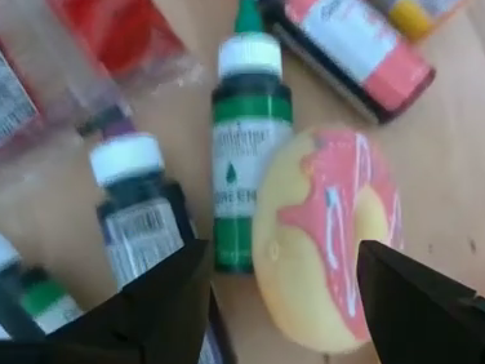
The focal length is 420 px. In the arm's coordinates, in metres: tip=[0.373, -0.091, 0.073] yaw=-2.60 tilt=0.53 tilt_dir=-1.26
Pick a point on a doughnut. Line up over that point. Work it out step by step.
Doughnut: pixel (329, 240)
Where the gripper would land: (260, 258)
Gap right in the picture ≈ 0.022 m
Gap up in the picture ≈ 0.007 m
Picture right, in the arm's axes = (cos(yaw), sin(yaw)) = (cos(-2.60), sin(-2.60)) = (-0.857, -0.516)
Picture up, in the arm's axes = (-sin(yaw), cos(yaw)) = (0.516, -0.857)
Move = gap right × picture right + gap up × picture up = 0.022 × (-0.857, -0.516) + 0.007 × (0.516, -0.857) = (-0.015, -0.017) m
Goal = tip + move = (0.373, -0.091) + (-0.015, -0.017) = (0.358, -0.108) m
Distance to move = √((-0.015)² + (-0.017)²) = 0.023 m
Lined up already (within 0.02 m)? 0.023 ≥ 0.02, so no
